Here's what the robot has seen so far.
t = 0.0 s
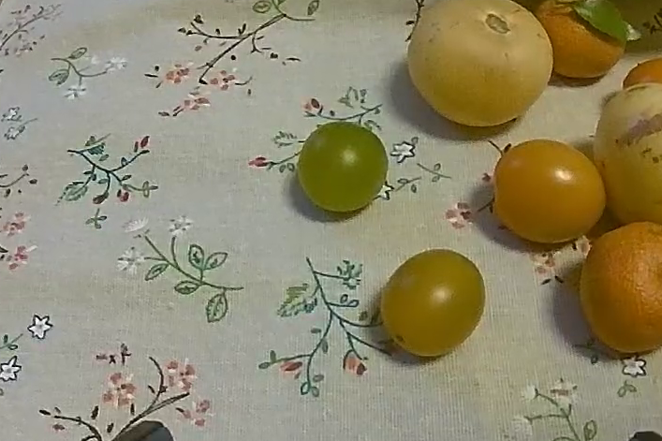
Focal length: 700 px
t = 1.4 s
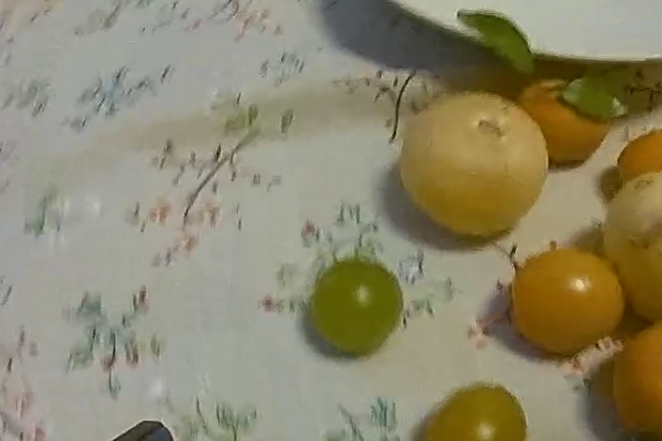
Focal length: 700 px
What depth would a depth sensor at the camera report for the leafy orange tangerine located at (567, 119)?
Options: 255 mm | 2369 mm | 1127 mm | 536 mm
255 mm
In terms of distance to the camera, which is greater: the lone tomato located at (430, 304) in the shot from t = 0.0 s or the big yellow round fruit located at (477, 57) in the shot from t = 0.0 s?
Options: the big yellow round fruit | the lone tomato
the big yellow round fruit
